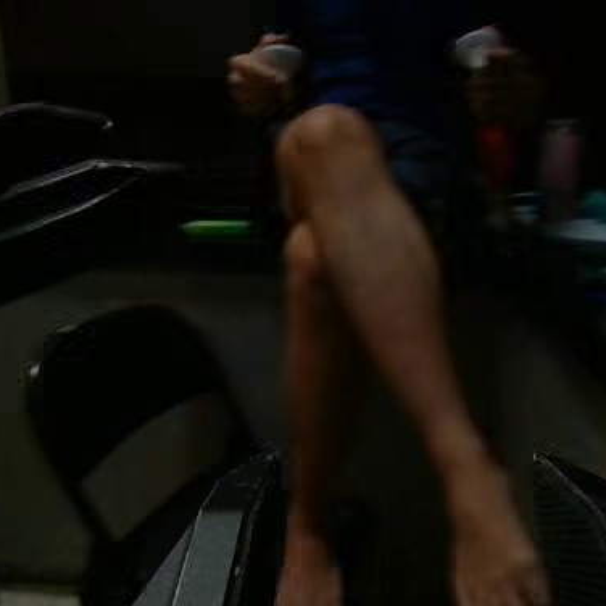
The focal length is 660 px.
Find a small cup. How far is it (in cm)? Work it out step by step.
Position in the image: (473, 49)
Edges: (460, 64), (495, 28)
Span in the image = sqrt((495 - 460)**2 + (64 - 28)**2) = 50 px
Actual span ~ 6.8 cm
Distance = focal length * actual span / span in the image = 660 * 6.8 / 50 = 89.8 cm
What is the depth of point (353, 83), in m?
1.07
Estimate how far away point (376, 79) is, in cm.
106.0
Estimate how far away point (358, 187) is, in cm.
77.8
